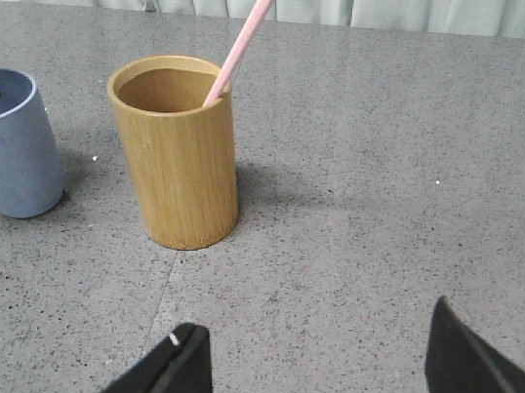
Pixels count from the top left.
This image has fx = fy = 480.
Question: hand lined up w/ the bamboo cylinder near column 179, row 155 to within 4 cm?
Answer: no

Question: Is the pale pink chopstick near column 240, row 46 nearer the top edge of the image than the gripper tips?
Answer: Yes.

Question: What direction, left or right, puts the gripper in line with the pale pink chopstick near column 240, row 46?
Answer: The pale pink chopstick near column 240, row 46? left.

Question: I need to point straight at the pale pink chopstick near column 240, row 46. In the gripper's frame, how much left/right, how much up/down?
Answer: It's 45 mm left and 68 mm up.

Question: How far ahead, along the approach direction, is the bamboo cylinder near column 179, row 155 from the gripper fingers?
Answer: Something like 223 mm.

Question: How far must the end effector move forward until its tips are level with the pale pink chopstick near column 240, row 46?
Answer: Roughly 212 mm ahead of the tips.

